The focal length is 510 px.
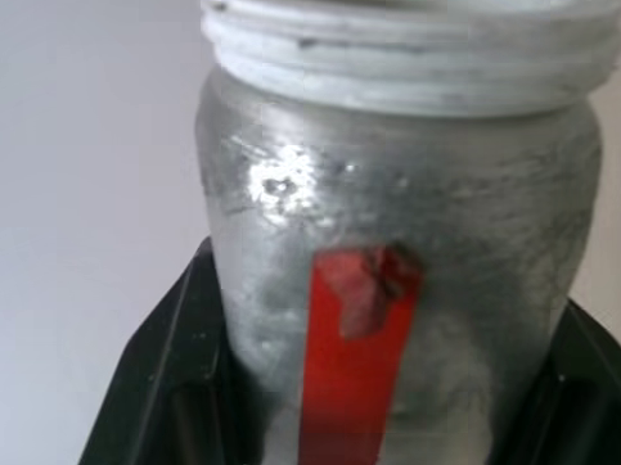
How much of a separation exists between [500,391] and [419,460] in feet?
0.045

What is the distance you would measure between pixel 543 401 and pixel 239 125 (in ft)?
0.168

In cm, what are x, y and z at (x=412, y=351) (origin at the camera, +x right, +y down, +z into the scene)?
(1.1, 1.3, 5.6)

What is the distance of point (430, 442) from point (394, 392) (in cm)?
1.1

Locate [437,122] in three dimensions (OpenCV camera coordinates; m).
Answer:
(0.013, -0.011, 0.052)

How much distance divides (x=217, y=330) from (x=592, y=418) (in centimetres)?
4.8

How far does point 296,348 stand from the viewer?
5.8cm

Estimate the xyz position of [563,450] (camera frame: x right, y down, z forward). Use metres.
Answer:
(0.033, 0.028, 0.067)

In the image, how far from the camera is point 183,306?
0.228ft

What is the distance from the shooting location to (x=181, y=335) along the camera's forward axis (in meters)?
0.065

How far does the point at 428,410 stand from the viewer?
0.060 metres

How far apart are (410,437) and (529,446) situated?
0.062ft

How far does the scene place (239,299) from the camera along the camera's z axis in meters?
0.060

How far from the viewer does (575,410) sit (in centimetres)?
6.4

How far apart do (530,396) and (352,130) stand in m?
0.043

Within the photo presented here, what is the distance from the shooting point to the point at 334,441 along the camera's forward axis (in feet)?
0.208

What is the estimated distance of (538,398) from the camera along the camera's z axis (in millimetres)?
66

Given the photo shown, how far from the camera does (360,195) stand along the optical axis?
0.052 m
